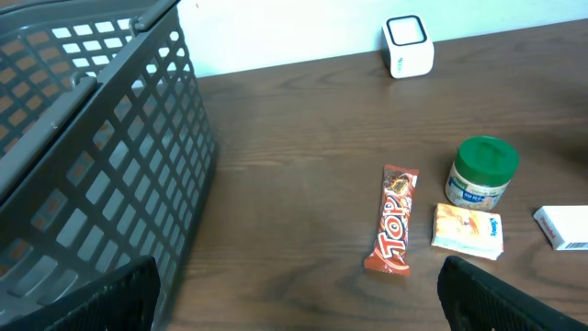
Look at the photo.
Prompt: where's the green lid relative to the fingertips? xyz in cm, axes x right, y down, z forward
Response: 23.3, -4.0, 26.4

